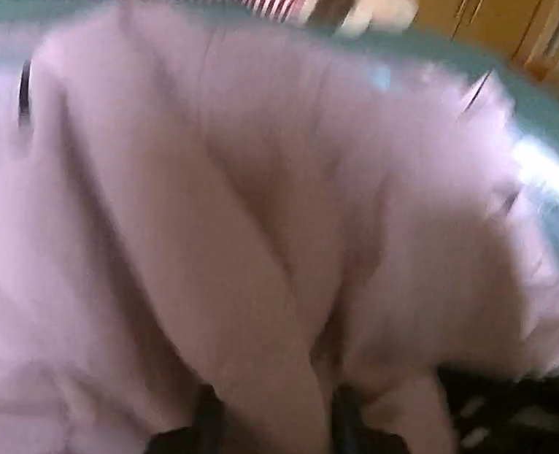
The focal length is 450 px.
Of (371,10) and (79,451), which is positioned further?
(371,10)

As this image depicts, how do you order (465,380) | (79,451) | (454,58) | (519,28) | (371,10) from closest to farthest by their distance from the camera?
(79,451) → (465,380) → (371,10) → (454,58) → (519,28)

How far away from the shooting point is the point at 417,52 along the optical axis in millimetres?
943

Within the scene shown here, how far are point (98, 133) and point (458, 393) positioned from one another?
0.634 feet

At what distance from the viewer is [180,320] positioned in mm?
147

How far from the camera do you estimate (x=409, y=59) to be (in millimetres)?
871

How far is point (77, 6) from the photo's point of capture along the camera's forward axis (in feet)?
2.211

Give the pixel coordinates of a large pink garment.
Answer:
(201, 228)

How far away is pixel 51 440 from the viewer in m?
0.143

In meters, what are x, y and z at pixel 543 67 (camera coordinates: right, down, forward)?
(0.910, -0.585, 1.305)

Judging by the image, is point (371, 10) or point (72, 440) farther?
point (371, 10)

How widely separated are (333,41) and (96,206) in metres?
0.747

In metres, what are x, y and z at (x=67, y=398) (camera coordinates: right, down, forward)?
(-0.082, 0.064, 0.150)

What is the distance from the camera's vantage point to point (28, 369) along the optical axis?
0.504 feet

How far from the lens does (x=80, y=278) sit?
0.152 metres

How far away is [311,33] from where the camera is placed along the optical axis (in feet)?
2.693

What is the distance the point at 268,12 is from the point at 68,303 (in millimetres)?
858
